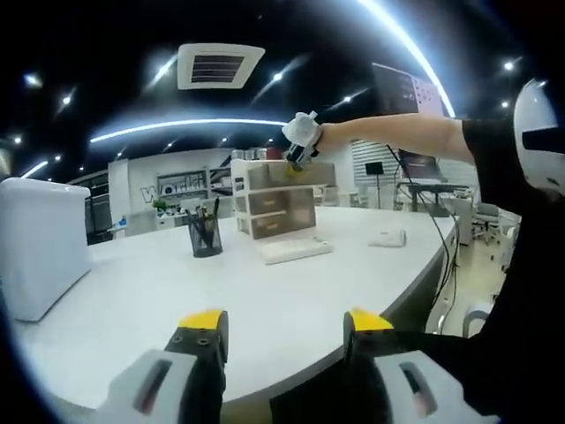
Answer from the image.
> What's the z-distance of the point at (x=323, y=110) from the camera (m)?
3.669 m
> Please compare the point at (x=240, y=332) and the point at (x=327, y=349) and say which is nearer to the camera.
the point at (x=327, y=349)
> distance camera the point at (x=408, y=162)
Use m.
0.847 m
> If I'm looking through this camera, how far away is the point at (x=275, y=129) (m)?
4.689 m
